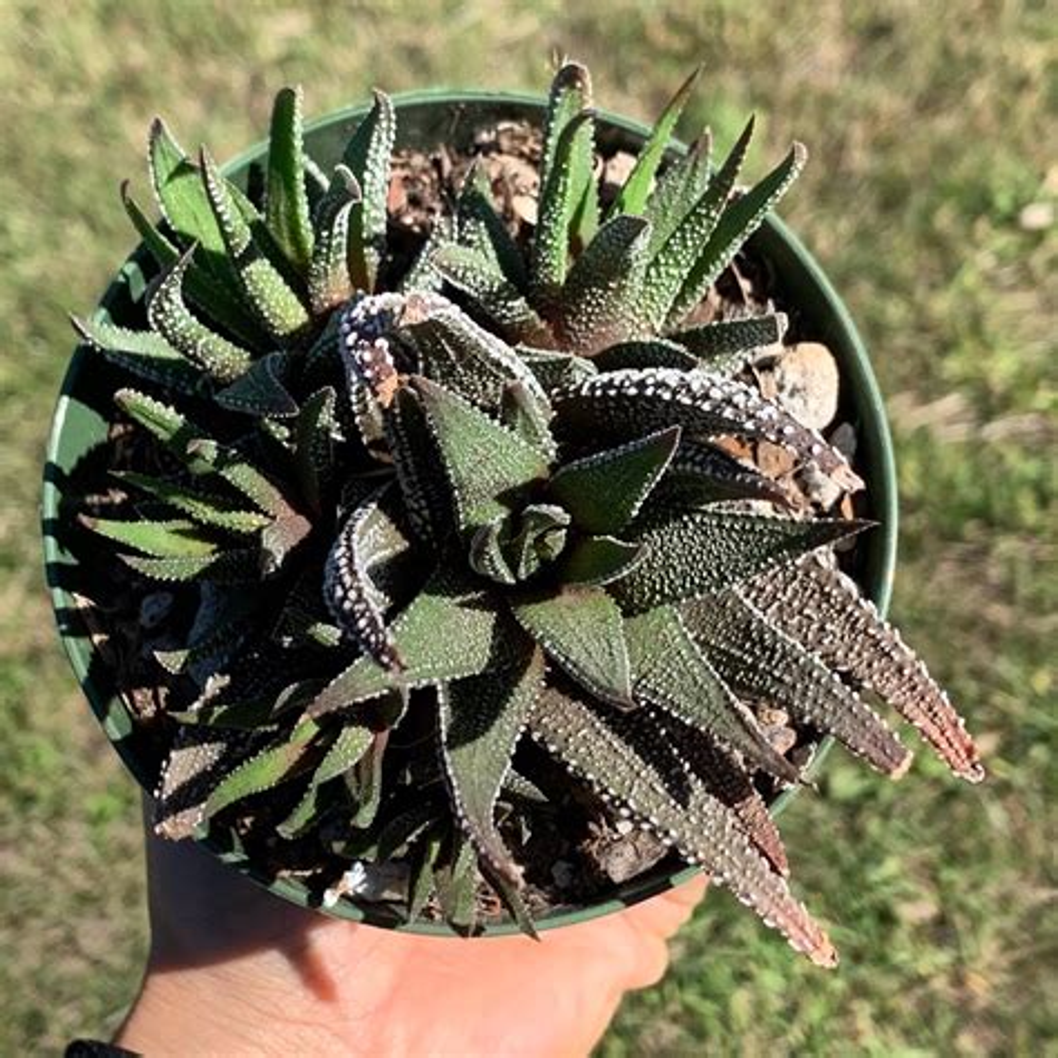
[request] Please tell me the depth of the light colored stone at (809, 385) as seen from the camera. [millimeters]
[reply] 370 mm
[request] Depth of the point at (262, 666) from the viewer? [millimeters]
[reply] 329 mm
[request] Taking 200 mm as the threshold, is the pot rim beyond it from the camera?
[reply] yes
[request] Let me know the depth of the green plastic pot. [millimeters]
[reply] 389 mm
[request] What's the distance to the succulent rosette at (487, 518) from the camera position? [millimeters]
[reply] 299 mm
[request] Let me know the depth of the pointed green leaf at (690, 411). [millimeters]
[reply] 291 mm
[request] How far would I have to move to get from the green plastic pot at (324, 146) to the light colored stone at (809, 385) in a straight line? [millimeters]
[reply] 102 mm
